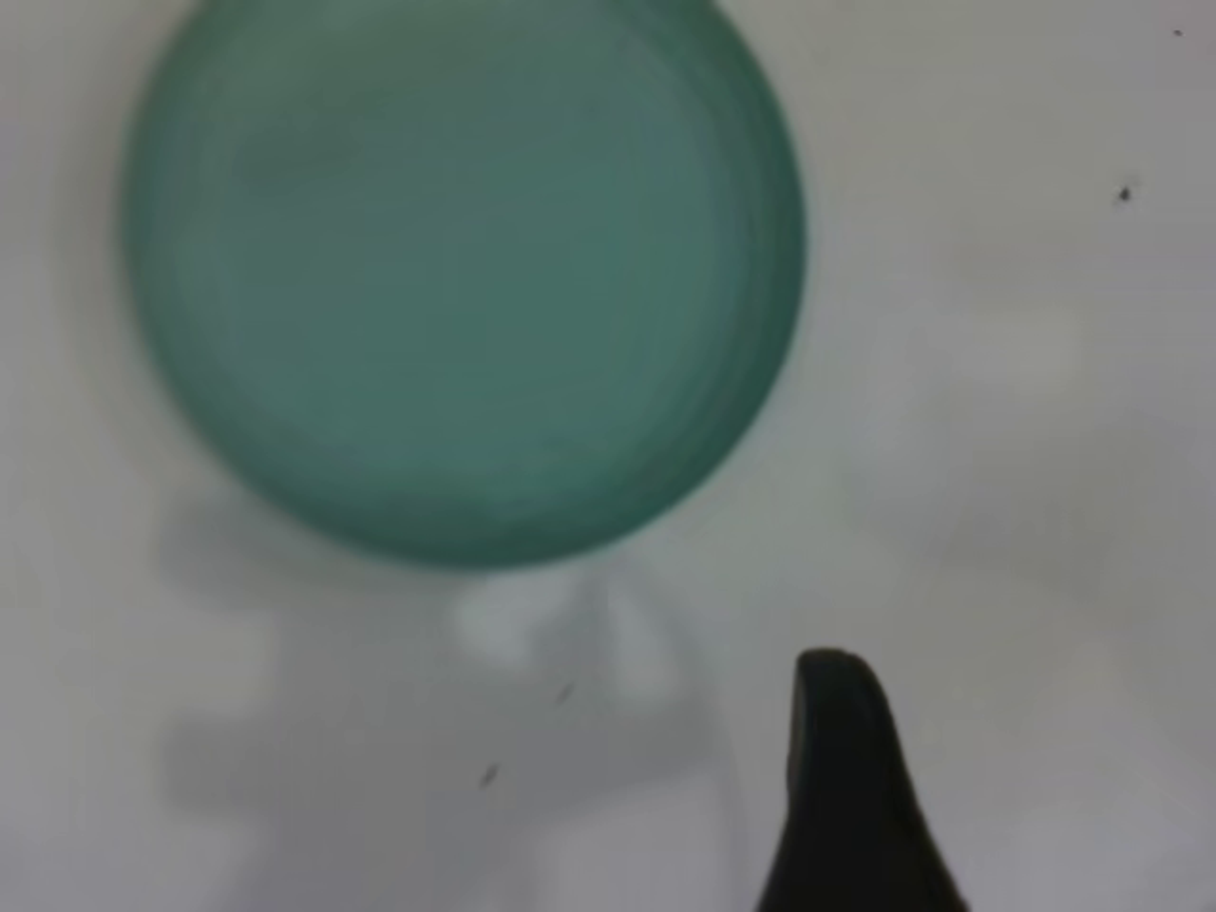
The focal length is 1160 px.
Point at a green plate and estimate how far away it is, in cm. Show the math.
Position in the image: (466, 255)
Opposite edges: (132, 283), (800, 283)
Size in the image = 800 - 132 = 668 px
Actual size ≈ 20.1 cm
Distance = focal length * actual size / size in the image = 1160 * 20.1 / 668 = 34.9 cm
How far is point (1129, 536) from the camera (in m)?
0.40
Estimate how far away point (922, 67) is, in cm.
39.8
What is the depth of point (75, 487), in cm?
33.5
